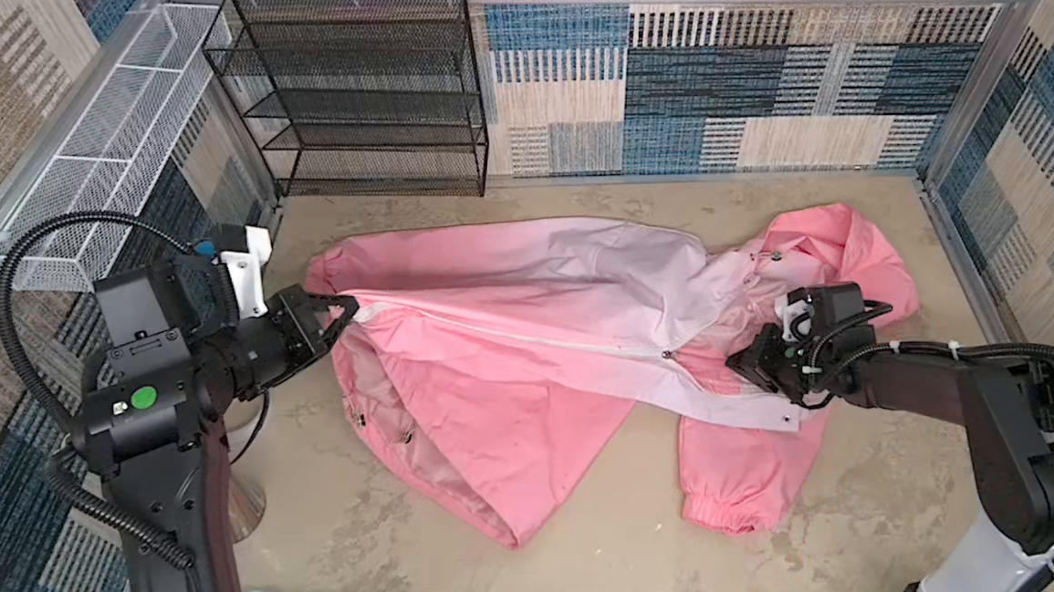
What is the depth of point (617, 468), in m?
0.90
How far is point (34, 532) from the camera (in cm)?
72.6
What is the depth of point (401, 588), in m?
0.82
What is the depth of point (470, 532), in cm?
85.1
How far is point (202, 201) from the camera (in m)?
1.05
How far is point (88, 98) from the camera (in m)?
0.78
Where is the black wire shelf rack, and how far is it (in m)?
(345, 93), 1.119 m
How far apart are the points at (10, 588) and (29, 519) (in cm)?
6.5
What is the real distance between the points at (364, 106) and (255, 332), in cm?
63.9
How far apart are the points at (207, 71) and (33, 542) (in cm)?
56.9
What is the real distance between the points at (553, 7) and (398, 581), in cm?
79.0
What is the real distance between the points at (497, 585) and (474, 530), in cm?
7.0
